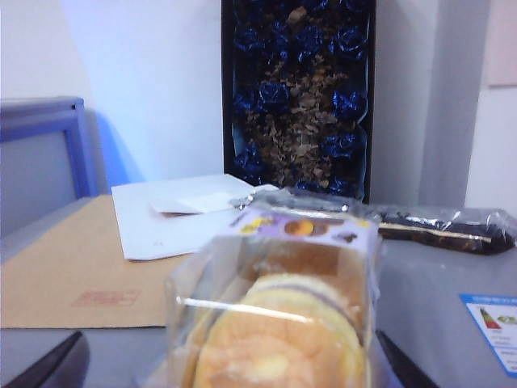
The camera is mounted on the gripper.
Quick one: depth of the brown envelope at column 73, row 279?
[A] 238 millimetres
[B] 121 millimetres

[A] 238 millimetres

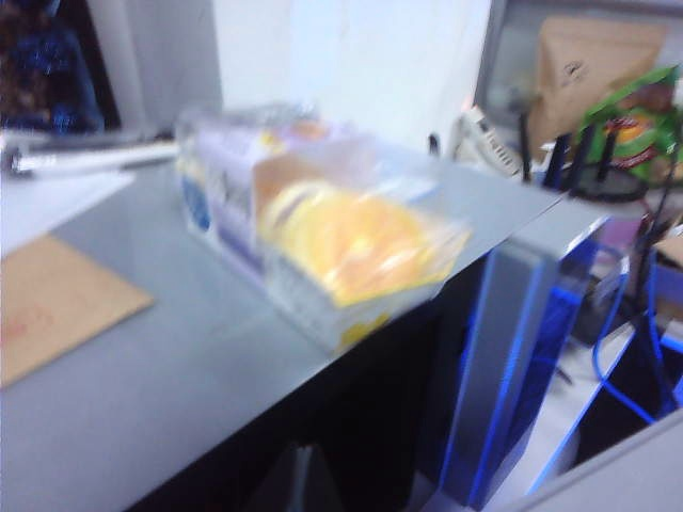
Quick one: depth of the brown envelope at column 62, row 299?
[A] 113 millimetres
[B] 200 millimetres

[B] 200 millimetres

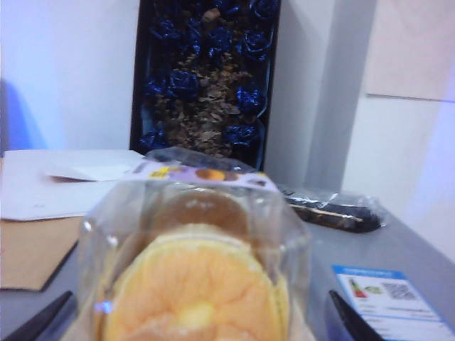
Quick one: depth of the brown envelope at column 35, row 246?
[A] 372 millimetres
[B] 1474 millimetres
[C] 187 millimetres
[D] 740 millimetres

[C] 187 millimetres

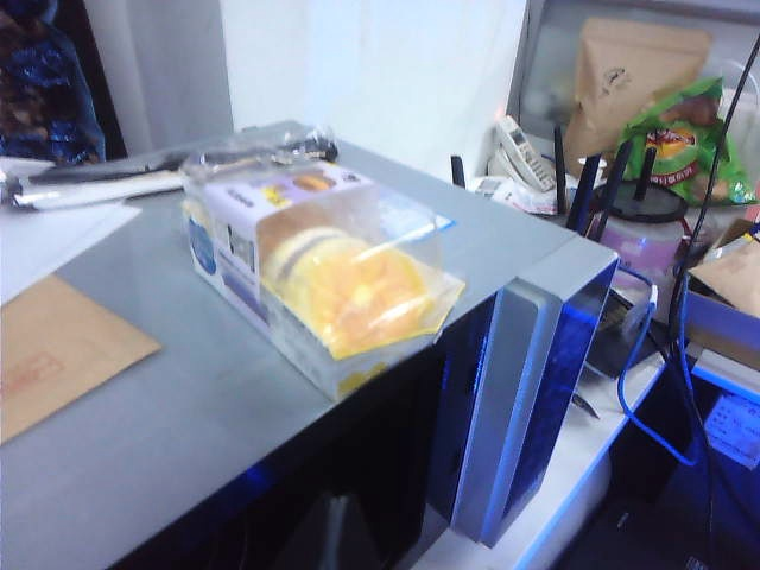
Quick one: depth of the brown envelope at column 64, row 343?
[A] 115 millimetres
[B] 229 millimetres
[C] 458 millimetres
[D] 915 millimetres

[B] 229 millimetres

